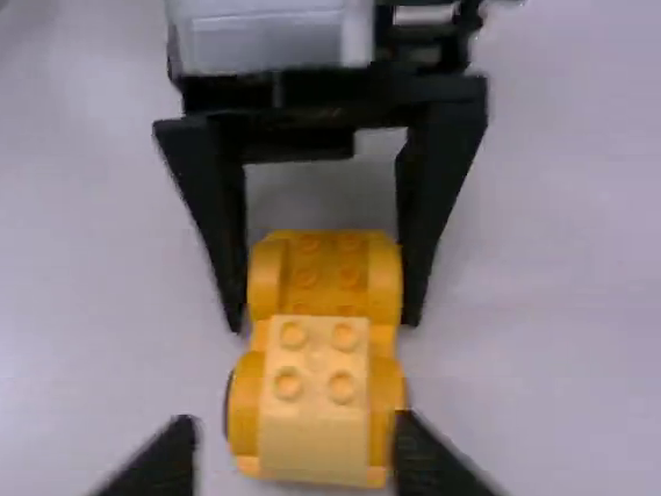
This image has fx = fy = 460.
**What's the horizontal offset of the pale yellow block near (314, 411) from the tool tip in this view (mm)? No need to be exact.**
right: 5

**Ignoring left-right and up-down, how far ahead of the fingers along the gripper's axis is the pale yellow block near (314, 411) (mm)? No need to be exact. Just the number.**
28

